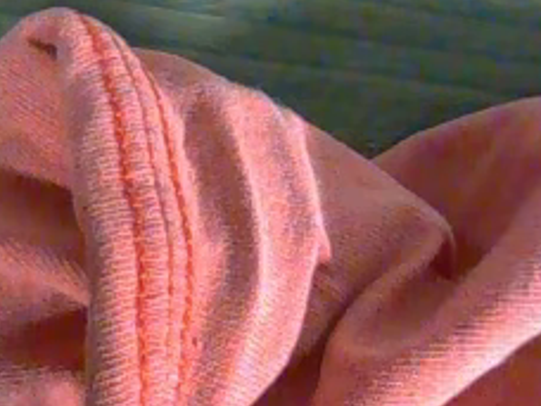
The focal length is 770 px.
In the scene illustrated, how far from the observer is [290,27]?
0.462 ft

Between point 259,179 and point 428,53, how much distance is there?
5.3cm

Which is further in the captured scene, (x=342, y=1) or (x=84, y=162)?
(x=342, y=1)

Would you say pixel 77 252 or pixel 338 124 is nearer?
pixel 77 252

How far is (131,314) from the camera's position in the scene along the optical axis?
0.313 feet

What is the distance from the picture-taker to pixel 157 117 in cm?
10.5

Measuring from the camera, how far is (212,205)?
108 millimetres

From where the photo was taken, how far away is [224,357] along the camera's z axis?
0.104 metres

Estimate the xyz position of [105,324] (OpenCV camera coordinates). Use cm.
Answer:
(-2.1, 1.5, 9.4)

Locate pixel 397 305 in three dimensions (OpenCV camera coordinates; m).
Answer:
(0.019, 0.016, 0.122)

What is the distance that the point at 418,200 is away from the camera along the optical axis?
0.130 meters

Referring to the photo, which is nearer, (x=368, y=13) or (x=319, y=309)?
(x=319, y=309)

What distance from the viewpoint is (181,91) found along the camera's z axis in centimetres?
11.2

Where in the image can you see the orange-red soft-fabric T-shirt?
(497, 388)

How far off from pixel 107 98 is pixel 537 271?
64 millimetres

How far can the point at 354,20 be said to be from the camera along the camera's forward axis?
0.145 metres

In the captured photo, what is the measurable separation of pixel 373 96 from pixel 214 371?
0.212 ft

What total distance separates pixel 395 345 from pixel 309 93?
49 millimetres
